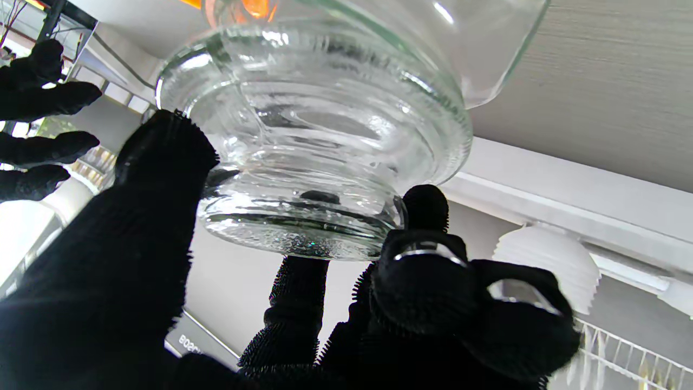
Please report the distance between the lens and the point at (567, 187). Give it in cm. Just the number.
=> 36.4
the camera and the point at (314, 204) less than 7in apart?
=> Yes.
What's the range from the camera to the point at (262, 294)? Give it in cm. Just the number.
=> 43.3
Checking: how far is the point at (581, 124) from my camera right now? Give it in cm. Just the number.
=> 29.9
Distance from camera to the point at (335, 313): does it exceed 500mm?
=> No.
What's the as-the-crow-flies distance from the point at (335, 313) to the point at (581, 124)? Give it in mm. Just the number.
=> 353
